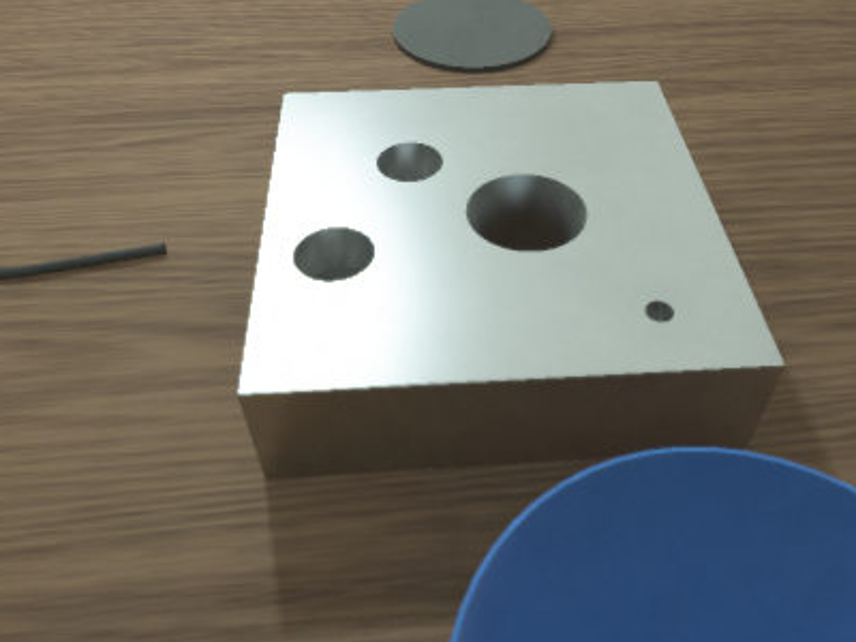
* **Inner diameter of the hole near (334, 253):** 0.030 metres
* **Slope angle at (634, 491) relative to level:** 77°
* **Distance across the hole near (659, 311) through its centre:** 0.010 metres
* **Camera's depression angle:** 47°
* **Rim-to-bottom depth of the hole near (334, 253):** 0.021 metres
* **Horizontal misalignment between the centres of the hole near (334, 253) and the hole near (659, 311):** 0.115 metres
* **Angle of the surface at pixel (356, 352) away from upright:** 90°
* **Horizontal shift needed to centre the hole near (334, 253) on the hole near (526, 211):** 0.074 metres
